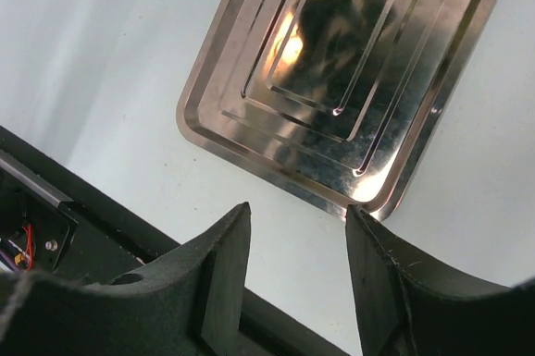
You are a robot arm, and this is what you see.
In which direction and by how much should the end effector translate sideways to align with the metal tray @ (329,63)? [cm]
Right: 3.0 cm.
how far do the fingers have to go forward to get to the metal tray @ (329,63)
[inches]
Roughly 8.7 in.
